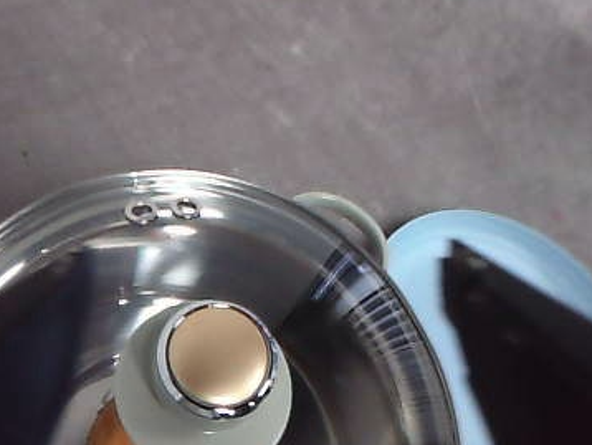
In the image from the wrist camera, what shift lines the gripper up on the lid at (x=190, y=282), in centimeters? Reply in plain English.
To aim the arm at the lid at (x=190, y=282), jog it 4.2 cm left and 15.3 cm down.

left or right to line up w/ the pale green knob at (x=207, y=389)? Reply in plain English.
In the photo, the pale green knob at (x=207, y=389) is found to the left of the gripper.

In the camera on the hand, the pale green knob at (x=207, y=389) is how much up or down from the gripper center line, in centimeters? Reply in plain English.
On the wrist cam picture, the pale green knob at (x=207, y=389) is away from where the fingers aim, vertically, by 11.4 cm down.

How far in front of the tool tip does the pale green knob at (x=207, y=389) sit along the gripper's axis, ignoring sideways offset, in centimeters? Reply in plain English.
Ignoring sideways offset, the pale green knob at (x=207, y=389) is ahead of the fingertips along the tool axis by 10.3 cm.

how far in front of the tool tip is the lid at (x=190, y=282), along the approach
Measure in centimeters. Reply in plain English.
The gripper's remaining advance to be level with the lid at (x=190, y=282) is 23.0 cm.

